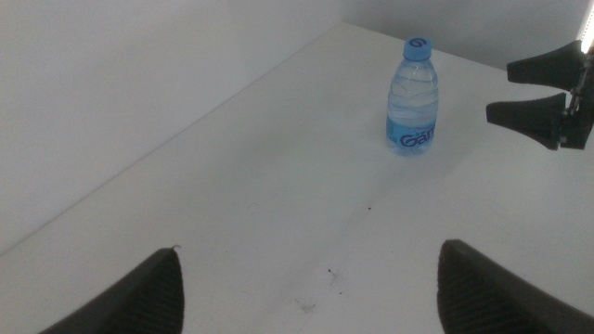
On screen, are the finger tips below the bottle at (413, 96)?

Yes.

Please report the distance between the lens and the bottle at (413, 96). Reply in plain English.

Seen from the camera, the bottle at (413, 96) lies at a depth of 19.9 inches.

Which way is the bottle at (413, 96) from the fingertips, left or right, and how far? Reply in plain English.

Laterally, the bottle at (413, 96) lies away from the gripper tips by 5.3 inches right.

